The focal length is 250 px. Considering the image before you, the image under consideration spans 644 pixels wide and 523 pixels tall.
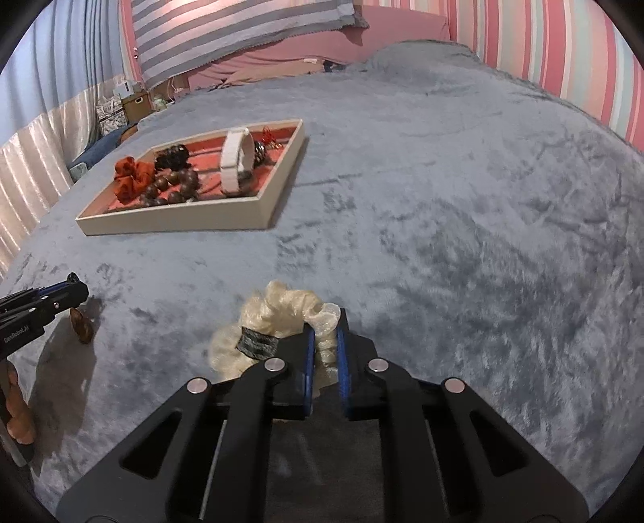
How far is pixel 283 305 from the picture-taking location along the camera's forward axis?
0.387 ft

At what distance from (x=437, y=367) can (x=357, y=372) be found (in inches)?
3.29

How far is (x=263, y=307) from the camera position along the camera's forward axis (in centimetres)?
11.9

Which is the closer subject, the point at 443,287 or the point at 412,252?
the point at 443,287

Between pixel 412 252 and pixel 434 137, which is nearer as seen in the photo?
pixel 412 252

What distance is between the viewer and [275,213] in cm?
23.8

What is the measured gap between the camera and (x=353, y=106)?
1.727 ft

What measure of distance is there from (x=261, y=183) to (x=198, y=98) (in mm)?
1194

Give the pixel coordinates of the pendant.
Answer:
[82,324]

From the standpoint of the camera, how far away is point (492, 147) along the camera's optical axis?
0.919 ft

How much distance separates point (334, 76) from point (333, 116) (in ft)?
2.69

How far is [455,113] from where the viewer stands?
0.40 m

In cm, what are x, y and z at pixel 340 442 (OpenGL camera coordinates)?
(1.0, -10.0, -10.6)

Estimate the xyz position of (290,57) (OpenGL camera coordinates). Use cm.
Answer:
(-21.5, 137.9, -131.1)

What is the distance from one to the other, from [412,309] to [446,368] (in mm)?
46

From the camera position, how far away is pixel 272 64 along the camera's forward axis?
1323 millimetres

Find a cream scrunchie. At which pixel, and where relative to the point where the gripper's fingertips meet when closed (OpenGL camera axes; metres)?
[278, 317], offset (-0.022, 0.007, 0.012)

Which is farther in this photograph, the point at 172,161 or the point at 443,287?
the point at 172,161

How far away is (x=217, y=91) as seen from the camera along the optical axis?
1.09 m
